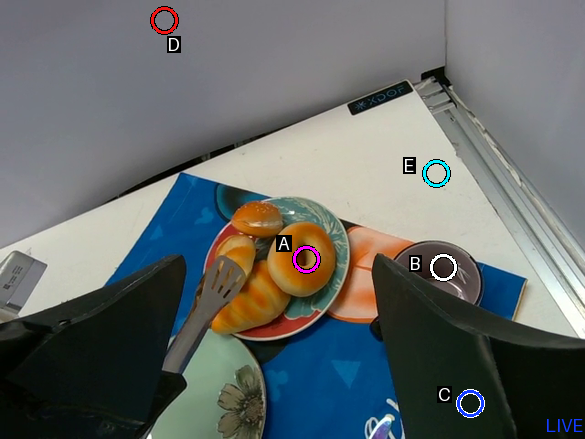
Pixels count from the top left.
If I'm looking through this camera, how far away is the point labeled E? Approx. 50.9 centimeters.
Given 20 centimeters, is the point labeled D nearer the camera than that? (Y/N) N.
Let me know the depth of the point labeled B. Approx. 37.8 centimeters.
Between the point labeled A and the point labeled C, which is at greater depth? The point labeled A.
